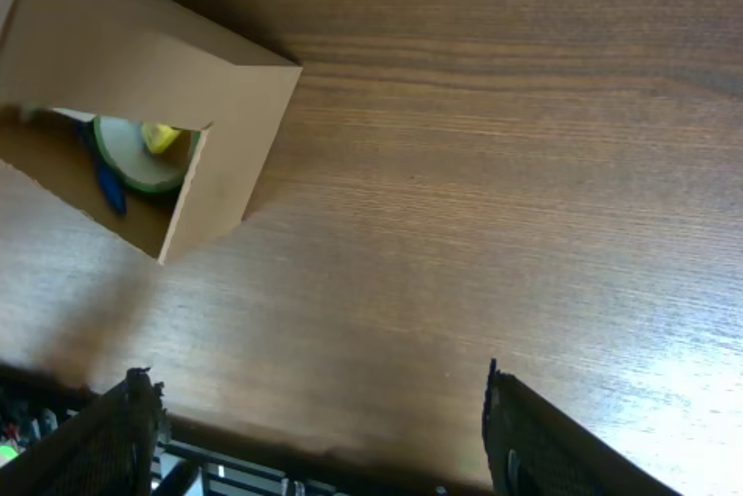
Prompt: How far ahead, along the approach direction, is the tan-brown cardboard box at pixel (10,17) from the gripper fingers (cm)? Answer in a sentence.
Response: The along-axis distance from the fingertips to the tan-brown cardboard box at pixel (10,17) works out to 8.9 centimeters.

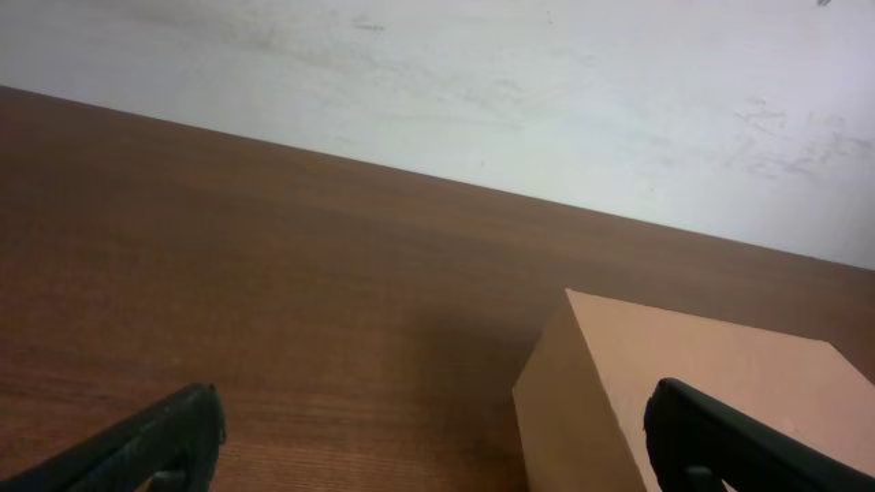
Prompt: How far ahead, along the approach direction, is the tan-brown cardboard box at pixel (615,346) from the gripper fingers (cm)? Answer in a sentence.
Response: The along-axis distance from the fingertips to the tan-brown cardboard box at pixel (615,346) works out to 12.4 centimeters.

